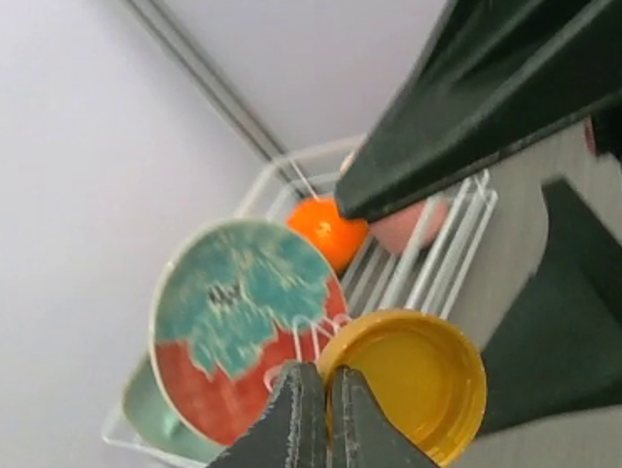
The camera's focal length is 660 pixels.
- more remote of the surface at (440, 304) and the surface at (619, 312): The surface at (440, 304)
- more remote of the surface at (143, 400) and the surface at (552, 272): The surface at (143, 400)
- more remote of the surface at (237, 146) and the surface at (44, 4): The surface at (237, 146)
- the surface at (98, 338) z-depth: 753 mm
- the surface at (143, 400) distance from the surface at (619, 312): 520 mm
